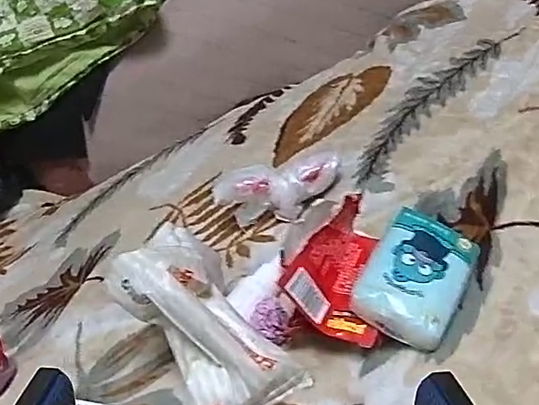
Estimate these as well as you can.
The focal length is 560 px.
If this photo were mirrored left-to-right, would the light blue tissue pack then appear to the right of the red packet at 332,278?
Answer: no
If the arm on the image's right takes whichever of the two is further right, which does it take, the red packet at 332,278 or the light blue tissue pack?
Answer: the light blue tissue pack
